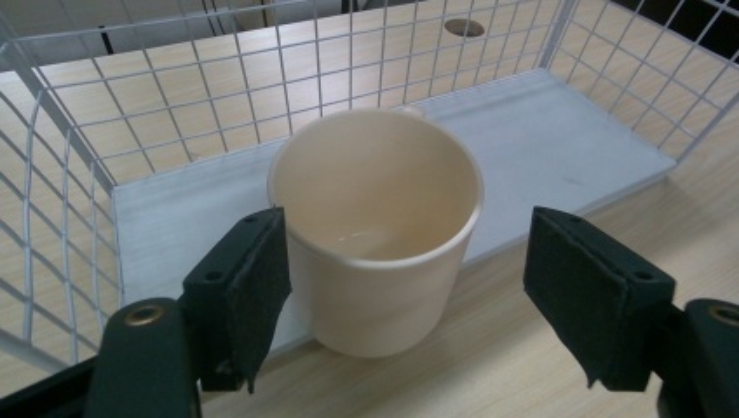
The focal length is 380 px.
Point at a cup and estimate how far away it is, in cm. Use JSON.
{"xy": [375, 182], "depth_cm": 19.9}
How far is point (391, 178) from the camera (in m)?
0.196
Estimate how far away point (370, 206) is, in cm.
21.2
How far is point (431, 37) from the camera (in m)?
0.447
